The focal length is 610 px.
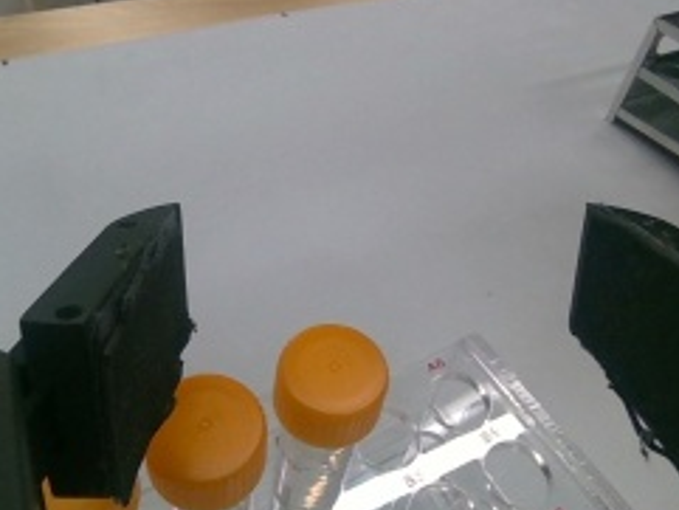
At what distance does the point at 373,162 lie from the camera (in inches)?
13.80

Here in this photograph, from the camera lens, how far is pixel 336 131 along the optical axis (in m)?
0.37

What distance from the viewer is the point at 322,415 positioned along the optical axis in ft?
0.36

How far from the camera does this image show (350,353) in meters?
0.12

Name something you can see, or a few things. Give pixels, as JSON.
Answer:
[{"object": "clear rack", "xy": [483, 460]}]

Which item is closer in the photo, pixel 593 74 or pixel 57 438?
pixel 57 438

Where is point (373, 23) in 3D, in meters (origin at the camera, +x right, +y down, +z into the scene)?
(0.026, -0.178, 0.467)

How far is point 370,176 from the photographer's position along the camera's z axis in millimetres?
343

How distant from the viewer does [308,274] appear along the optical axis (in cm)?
28.8

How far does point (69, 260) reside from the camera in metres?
0.28

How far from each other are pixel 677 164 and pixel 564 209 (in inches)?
3.84

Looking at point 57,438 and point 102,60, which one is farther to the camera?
point 102,60

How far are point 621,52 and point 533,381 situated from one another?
0.33 meters

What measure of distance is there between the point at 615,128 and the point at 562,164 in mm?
66

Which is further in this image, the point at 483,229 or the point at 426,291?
the point at 483,229

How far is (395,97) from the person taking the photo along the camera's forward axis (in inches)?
15.77

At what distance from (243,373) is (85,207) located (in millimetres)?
125

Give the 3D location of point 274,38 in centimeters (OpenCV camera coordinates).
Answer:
(-4.7, -15.6, 43.4)
